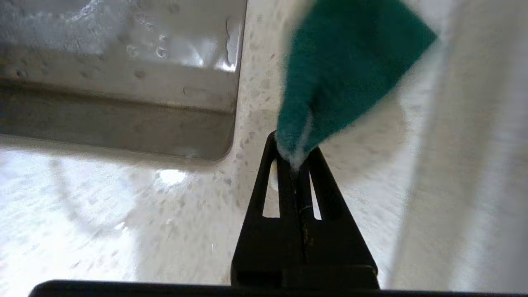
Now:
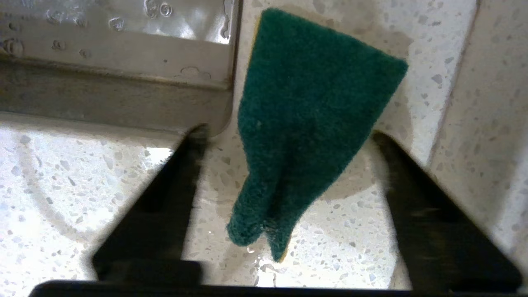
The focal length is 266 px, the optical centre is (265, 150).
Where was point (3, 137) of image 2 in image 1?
[36, 162]
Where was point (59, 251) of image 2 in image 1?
[76, 265]
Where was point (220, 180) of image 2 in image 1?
[222, 200]
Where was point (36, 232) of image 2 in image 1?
[57, 247]
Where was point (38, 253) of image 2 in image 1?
[58, 266]
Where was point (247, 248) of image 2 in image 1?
hidden
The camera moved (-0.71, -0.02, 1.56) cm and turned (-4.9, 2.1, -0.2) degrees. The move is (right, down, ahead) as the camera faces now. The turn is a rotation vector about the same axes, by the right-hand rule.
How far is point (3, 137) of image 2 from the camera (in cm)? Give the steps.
In image 1: (36, 162)
Lens distortion: small
With the camera's turn undone = (36, 162) rotated by (4.9, -2.1, 0.2) degrees = (18, 138)
Shift in x = 18 − 3 = 15 px
Pixels from centre = 18 − 265 = -247 px
Depth = (focal length × move right − pixels from centre × move ahead) ÷ shift = (266 × (-0.71) − (-247) × 1.56) ÷ 15 = (-188.86 − (-385.32)) ÷ 15 = 196.46 ÷ 15 = 13.1 cm
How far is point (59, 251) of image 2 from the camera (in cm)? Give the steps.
In image 1: (76, 265)
Lens distortion: small
With the camera's turn undone = (76, 265) rotated by (4.9, -2.1, 0.2) degrees = (67, 241)
Shift in y = 241 − 251 = -10 px
Pixels from centre = 241 − 150 = 91 px
Depth = (focal length × move down − pixels from centre × move ahead) ÷ shift = (266 × (-0.02) − 91 × 1.56) ÷ (-10) = (-5.32 − 141.96) ÷ (-10) = -147.28 ÷ (-10) = 14.7 cm
